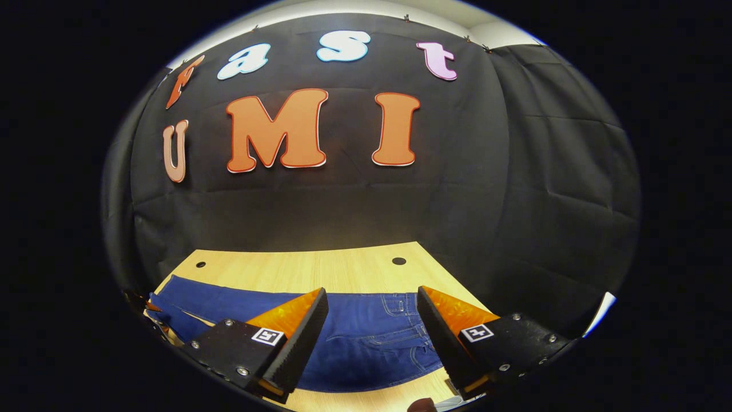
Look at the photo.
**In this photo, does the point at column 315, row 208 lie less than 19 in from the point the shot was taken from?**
no

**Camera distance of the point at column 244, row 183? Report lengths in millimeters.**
approx. 507 mm

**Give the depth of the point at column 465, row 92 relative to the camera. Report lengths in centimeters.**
approx. 52.3 cm

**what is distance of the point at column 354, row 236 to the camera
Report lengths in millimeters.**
approx. 692 mm

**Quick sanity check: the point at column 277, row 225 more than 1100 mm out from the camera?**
no

